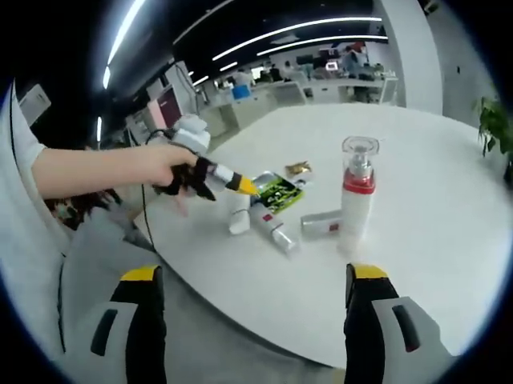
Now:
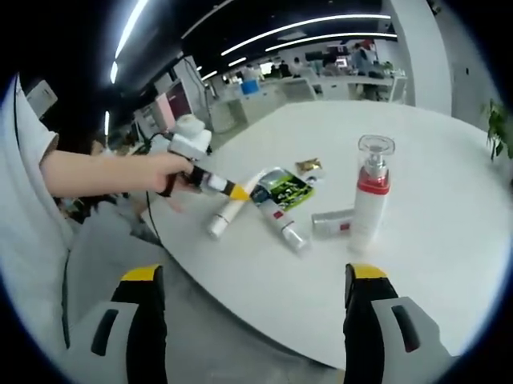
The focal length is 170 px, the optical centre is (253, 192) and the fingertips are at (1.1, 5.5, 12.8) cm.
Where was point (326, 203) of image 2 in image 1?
[315, 205]
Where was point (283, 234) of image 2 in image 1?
[272, 236]
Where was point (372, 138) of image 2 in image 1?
[357, 140]
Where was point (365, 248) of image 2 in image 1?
[355, 248]
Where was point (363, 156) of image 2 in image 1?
[348, 157]
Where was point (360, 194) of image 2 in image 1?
[346, 195]
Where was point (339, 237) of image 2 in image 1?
[328, 237]
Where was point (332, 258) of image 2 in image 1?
[321, 258]
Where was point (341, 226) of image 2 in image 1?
[331, 227]
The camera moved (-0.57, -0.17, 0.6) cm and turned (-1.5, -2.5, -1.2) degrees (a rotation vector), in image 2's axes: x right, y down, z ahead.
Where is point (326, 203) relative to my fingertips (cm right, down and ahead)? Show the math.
Match in image 1: (315, 205)
Lens distortion: small
With the camera's turn undone = (315, 205) rotated by (1.5, 2.5, 1.2) degrees = (323, 202)
Disparity in x = 323 - 326 = -3 px, too small to triangulate
Depth by eye ≈ 31.2 cm
Right of the camera ≈ 14.3 cm
Down from the camera ≈ 2.1 cm
From the fingertips = (right, down, depth) - fingertips = (14.3, 2.1, 31.2) - (1.1, 5.5, 12.8) = (13.2, -3.4, 18.4) cm
Would the fingertips close on that exact spot? no
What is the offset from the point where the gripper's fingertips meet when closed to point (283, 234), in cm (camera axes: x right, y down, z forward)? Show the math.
Match in image 1: (272, 236)
Lens distortion: small
With the camera's turn undone = (272, 236) rotated by (1.5, 2.5, 1.2) degrees = (279, 232)
Disparity in x = 279 - 283 = -4 px, too small to triangulate
Depth by eye ≈ 26.6 cm
Right of the camera ≈ 4.8 cm
Down from the camera ≈ 6.7 cm
From the fingertips = (right, down, depth) - fingertips = (4.8, 6.7, 26.6) - (1.1, 5.5, 12.8) = (3.7, 1.2, 13.8) cm
Would the fingertips close on that exact spot? no
